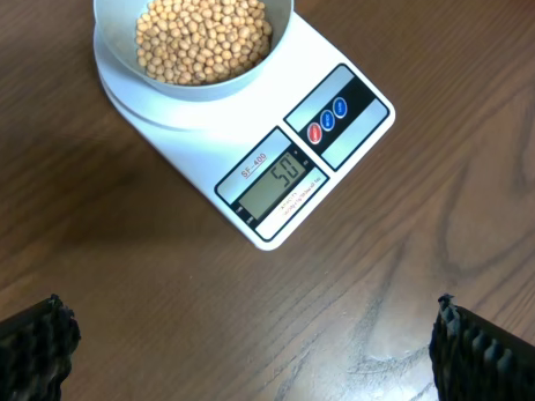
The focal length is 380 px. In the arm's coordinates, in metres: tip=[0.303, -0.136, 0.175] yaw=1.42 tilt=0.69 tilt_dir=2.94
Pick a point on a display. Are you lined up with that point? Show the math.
Display: pixel (279, 180)
Going straight down, the gripper lands at: (245, 296)
Gap right in the image ≈ 0.023 m
Gap up in the image ≈ 0.081 m
Image right, in the arm's axes = (cos(yaw), sin(yaw)) = (cos(1.42), sin(1.42)) = (0.150, 0.989)
Image up, in the arm's axes = (-sin(yaw), cos(yaw)) = (-0.989, 0.150)
Move = gap right × image right + gap up × image up = 0.023 × (0.150, 0.989) + 0.081 × (-0.989, 0.150) = (-0.077, 0.035) m
Goal = tip + move = (0.303, -0.136) + (-0.077, 0.035) = (0.226, -0.101) m
Length of the move = √((-0.077)² + 0.035²) = 0.085 m
Lined up (within 0.02 m)? 0.085 ≥ 0.02, so no
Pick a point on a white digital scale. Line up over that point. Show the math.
White digital scale: pixel (266, 146)
Going straight down, the gripper lands at: (245, 296)
Gap right in the image ≈ 0.013 m
Gap up in the image ≈ 0.106 m
Image right, in the arm's axes = (cos(yaw), sin(yaw)) = (cos(1.42), sin(1.42)) = (0.150, 0.989)
Image up, in the arm's axes = (-sin(yaw), cos(yaw)) = (-0.989, 0.150)
Move = gap right × image right + gap up × image up = 0.013 × (0.150, 0.989) + 0.106 × (-0.989, 0.150) = (-0.103, 0.029) m
Goal = tip + move = (0.303, -0.136) + (-0.103, 0.029) = (0.200, -0.107) m
Length of the move = √((-0.103)² + 0.029²) = 0.107 m
Lined up to begin with (within 0.02 m)? 0.107 ≥ 0.02, so no
